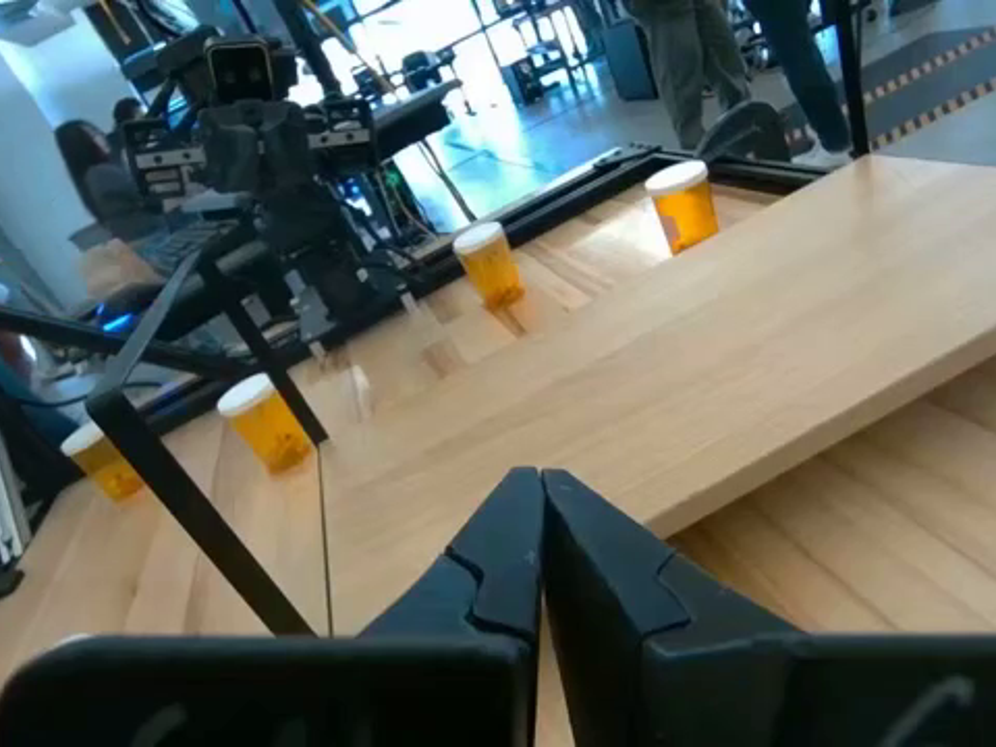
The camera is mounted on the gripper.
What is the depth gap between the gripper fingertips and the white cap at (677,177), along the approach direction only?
about 0.425 m
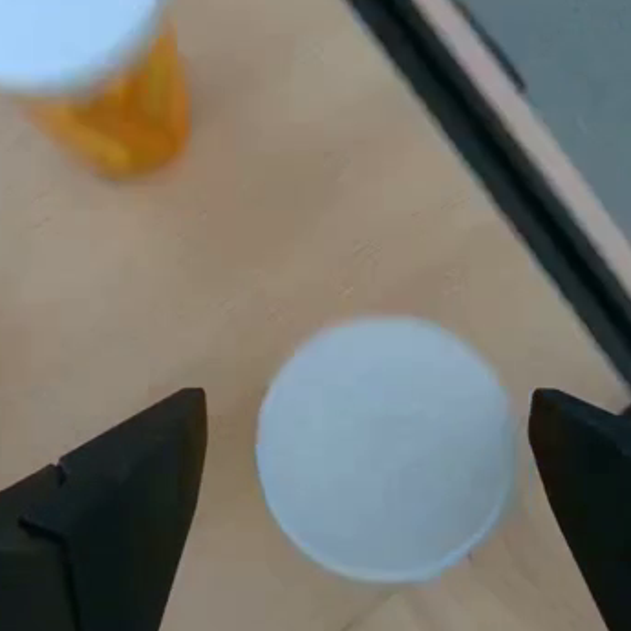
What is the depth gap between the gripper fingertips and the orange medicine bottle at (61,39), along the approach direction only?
about 0.020 m
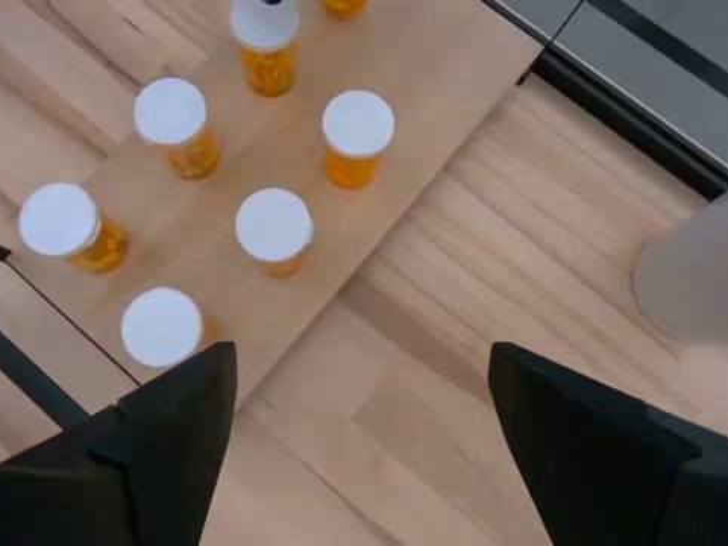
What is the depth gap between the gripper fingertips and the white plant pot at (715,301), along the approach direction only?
about 0.198 m
